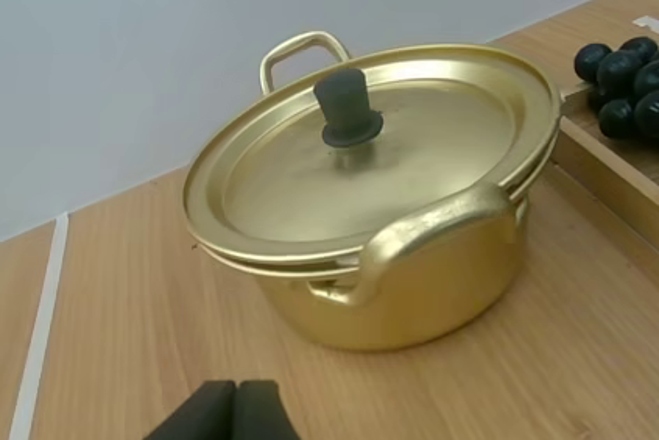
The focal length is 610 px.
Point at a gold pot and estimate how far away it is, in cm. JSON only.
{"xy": [435, 178], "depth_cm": 23.4}
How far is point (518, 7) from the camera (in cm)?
46.4
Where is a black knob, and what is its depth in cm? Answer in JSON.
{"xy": [341, 92], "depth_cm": 25.3}
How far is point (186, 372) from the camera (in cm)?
30.3
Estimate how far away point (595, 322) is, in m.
0.247
